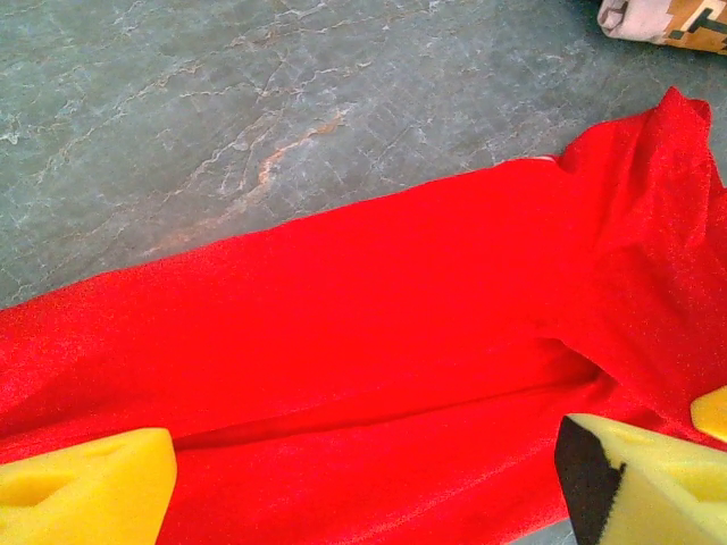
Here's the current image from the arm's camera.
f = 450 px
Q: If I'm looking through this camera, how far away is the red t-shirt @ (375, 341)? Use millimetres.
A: 293 mm
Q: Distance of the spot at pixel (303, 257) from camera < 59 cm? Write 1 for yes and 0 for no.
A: 1
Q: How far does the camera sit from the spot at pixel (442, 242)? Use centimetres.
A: 31.8 cm
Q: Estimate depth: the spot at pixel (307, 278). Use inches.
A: 11.6 in
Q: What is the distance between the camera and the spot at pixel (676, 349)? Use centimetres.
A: 32.3 cm
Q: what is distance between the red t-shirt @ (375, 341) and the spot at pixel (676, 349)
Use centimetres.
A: 22.4 cm
